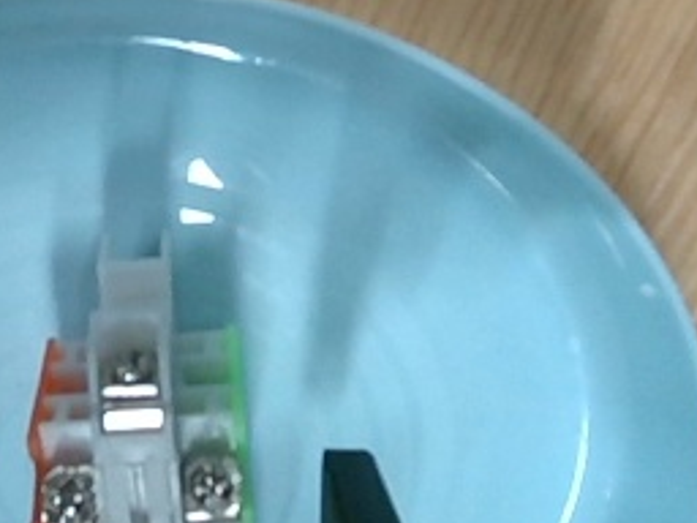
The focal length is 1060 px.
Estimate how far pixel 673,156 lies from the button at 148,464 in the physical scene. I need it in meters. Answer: 0.092 m
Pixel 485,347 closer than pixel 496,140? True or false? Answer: False
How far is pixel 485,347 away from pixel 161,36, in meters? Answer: 0.074 m
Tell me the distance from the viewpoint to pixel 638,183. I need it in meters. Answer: 0.172 m
